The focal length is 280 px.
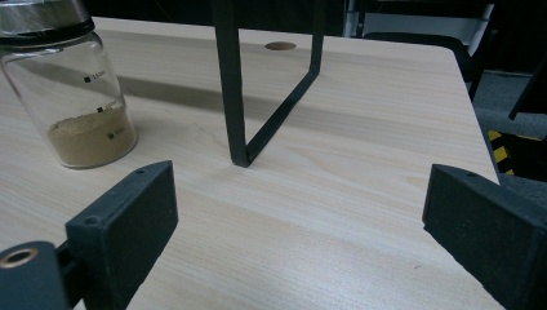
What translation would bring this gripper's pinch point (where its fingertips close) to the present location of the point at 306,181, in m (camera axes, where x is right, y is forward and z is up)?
(0.009, 0.037, -0.008)

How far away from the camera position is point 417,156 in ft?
0.539

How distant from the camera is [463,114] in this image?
0.205m

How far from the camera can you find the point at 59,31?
130 mm

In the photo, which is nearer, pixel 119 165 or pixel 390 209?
pixel 390 209

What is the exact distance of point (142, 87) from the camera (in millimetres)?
262

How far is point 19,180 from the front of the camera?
0.512ft

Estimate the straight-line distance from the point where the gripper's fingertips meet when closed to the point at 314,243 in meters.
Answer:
0.032

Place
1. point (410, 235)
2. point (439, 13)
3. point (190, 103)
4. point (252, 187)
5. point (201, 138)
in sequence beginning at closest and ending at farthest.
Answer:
point (410, 235), point (252, 187), point (201, 138), point (190, 103), point (439, 13)

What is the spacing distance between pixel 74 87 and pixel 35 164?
0.212ft

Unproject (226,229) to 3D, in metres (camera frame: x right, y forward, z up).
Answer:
(-0.021, 0.125, -0.033)

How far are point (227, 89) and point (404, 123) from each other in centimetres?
13.1

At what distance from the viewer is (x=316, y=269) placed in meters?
0.109

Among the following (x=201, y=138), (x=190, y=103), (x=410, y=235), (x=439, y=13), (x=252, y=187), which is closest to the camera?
(x=410, y=235)

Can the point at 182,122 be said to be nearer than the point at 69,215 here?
No

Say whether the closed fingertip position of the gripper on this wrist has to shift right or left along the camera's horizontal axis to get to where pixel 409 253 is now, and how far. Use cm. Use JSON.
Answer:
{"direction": "right", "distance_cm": 4.6}

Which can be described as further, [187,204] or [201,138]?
[201,138]

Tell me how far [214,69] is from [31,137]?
0.549ft

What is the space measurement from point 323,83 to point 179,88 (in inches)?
5.15

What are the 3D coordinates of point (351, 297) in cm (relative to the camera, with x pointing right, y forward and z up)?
(2.8, 9.9, -5.1)

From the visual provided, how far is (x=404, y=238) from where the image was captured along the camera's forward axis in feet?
0.390

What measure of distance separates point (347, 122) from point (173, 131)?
12.3 cm

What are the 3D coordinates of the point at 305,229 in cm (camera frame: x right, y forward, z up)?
(1.4, 12.4, -3.3)

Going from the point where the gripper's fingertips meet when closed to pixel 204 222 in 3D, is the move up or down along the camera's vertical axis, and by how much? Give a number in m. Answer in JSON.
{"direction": "down", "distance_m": 0.025}

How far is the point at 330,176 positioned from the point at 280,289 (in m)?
0.069

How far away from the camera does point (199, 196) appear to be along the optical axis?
0.142m

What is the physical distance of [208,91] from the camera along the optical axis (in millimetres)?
249
